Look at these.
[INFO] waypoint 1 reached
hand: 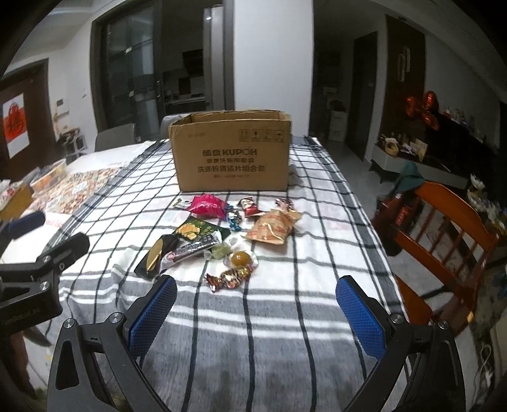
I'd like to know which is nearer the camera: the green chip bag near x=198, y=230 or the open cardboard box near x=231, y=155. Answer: It's the green chip bag.
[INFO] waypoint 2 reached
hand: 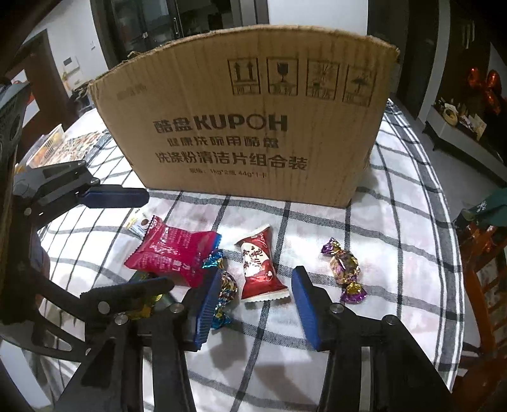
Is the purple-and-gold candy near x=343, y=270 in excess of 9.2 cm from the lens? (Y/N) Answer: Y
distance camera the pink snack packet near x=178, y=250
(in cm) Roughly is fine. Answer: About 14 cm from the camera.
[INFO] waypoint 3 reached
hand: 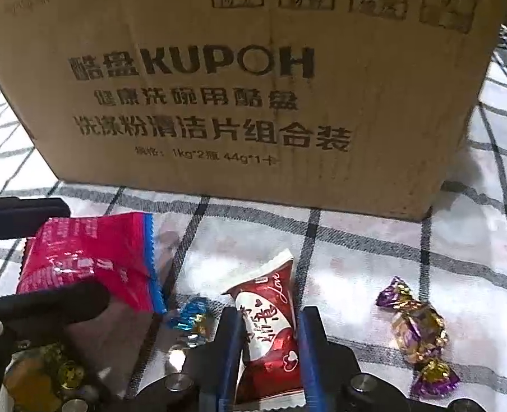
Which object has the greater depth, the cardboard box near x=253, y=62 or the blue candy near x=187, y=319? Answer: The blue candy, I'd say.
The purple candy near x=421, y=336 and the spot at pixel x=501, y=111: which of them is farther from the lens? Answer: I'd go with the spot at pixel x=501, y=111.
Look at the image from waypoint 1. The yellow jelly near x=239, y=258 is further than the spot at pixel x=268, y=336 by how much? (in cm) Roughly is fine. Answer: 7 cm behind.
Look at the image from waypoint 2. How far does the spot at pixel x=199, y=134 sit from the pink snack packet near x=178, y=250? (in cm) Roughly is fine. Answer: About 9 cm.
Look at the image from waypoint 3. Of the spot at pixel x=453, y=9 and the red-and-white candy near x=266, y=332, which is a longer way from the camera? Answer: The red-and-white candy near x=266, y=332 is farther.
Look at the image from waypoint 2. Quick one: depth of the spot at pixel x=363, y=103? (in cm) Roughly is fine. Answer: 9 cm.
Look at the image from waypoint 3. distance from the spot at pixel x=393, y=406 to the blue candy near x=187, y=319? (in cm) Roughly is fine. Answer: About 10 cm, straight-line.
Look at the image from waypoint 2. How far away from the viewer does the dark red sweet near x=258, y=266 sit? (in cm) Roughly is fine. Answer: Maybe 14 cm.
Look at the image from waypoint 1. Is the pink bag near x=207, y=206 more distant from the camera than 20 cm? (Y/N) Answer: Y
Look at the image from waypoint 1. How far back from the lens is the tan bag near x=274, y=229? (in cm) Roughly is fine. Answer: Depth: 27 cm.
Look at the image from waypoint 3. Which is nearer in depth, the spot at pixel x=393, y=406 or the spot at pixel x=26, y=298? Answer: The spot at pixel x=393, y=406, it seems.
